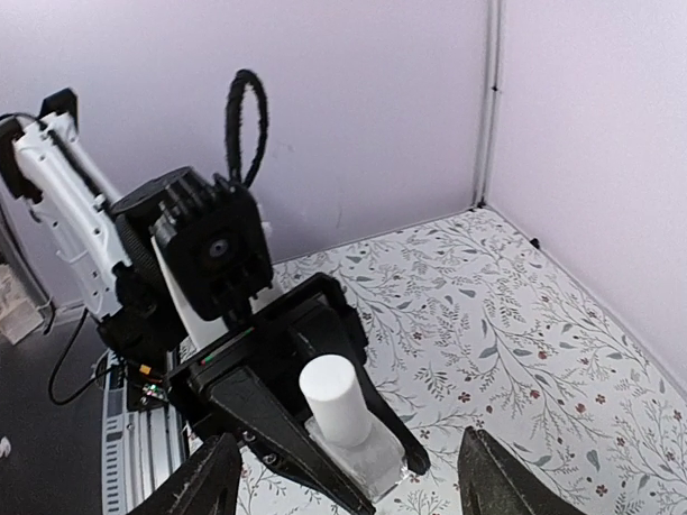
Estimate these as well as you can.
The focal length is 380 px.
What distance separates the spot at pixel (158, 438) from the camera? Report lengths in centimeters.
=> roughly 45.3 cm
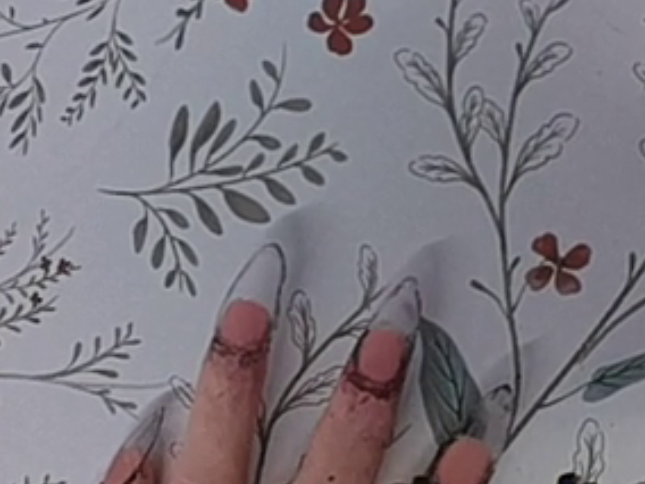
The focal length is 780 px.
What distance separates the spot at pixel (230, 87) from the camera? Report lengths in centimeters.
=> roughly 19.4 cm
